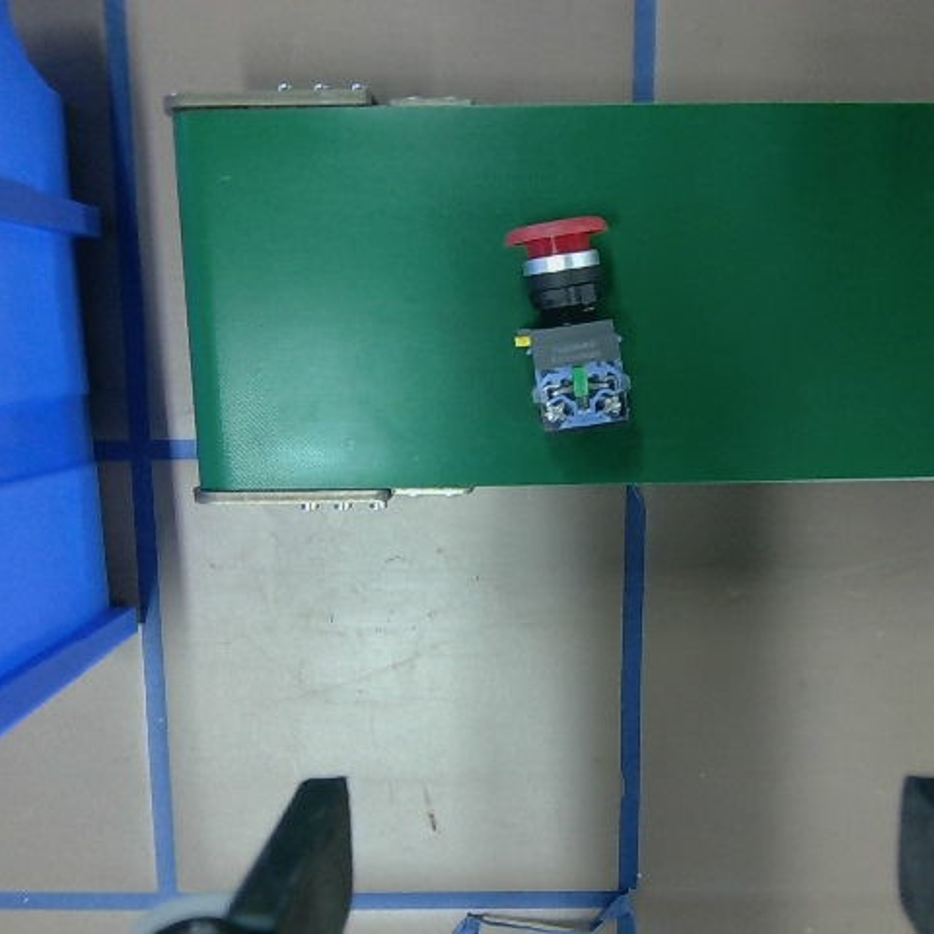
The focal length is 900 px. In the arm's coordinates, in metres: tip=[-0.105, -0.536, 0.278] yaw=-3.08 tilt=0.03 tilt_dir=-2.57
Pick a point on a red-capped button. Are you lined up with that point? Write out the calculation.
Red-capped button: pixel (565, 234)
Going straight down, the gripper lands at: (578, 529)
Offset right in the image: about -0.005 m
Offset up in the image: about 0.131 m
Image right, in the arm's axes = (cos(yaw), sin(yaw)) = (cos(-3.08), sin(-3.08)) = (-0.998, -0.062)
Image up, in the arm's axes = (-sin(yaw), cos(yaw)) = (0.062, -0.998)
Move = offset right * image right + offset up * image up = -0.005 * (-0.998, -0.062) + 0.131 * (0.062, -0.998) = (0.013, -0.130) m
Goal = tip + move = (-0.105, -0.536) + (0.013, -0.130) = (-0.092, -0.666) m
Distance to move = sqrt(0.013^2 + (-0.130)^2) = 0.131 m
Lined up (within 0.02 m)? 0.131 >= 0.02, so no
